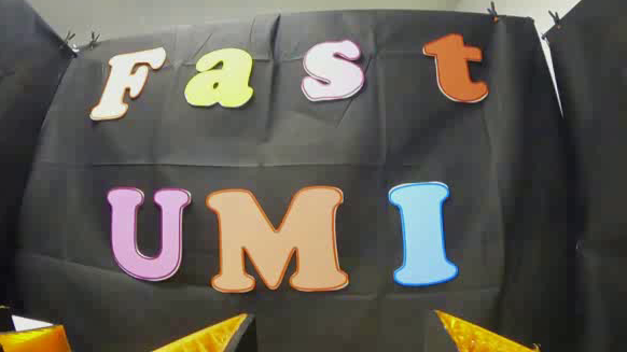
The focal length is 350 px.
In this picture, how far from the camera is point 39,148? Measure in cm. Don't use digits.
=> One hundred fifteen centimetres
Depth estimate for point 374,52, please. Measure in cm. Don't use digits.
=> One hundred five centimetres
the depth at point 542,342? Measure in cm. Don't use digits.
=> Sixty-nine centimetres
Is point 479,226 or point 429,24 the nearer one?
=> Point 479,226
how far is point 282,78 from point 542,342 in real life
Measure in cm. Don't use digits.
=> One hundred sixteen centimetres
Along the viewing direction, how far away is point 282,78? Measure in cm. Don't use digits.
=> One hundred eight centimetres
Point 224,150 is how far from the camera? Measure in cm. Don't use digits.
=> One hundred one centimetres
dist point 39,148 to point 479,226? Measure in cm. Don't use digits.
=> One hundred sixty-three centimetres
